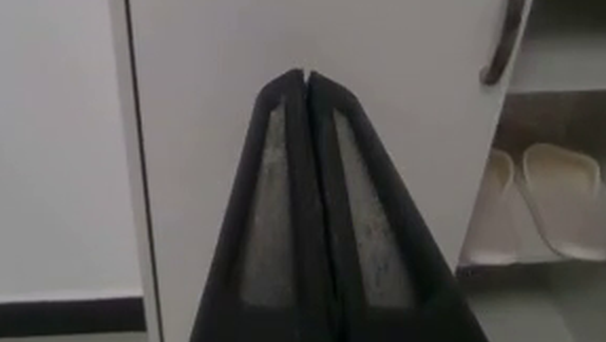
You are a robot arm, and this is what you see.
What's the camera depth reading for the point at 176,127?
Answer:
39 centimeters
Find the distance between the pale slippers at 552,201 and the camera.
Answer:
68 centimeters
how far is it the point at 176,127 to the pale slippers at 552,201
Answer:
43 centimeters
